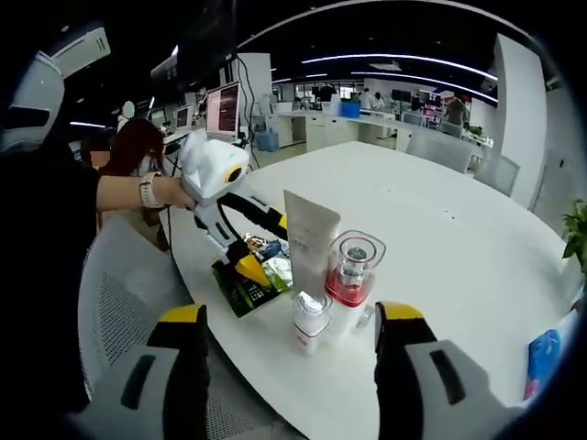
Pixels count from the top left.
The photo places the point at x=327, y=287 at a depth of 15.4 centimetres.
In terms of distance to the camera, between the point at x=414, y=282 and the point at x=416, y=152 the larger belongs to the point at x=416, y=152.
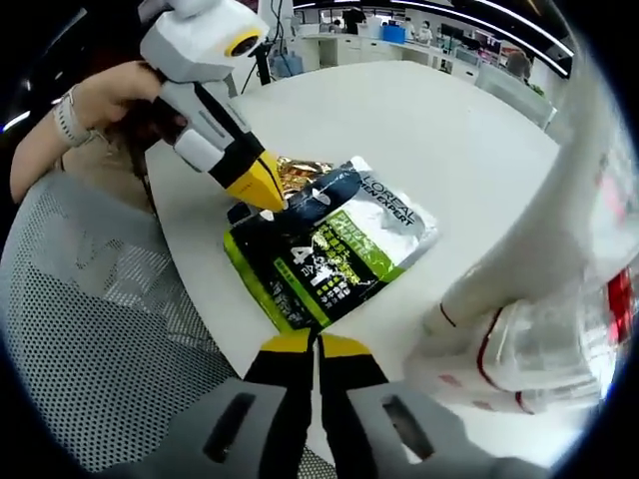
The photo places the point at x=213, y=172 at a depth of 12.3 centimetres.
In terms of distance to the camera, between the point at x=338, y=347 and the point at x=442, y=96 the larger belongs to the point at x=442, y=96.
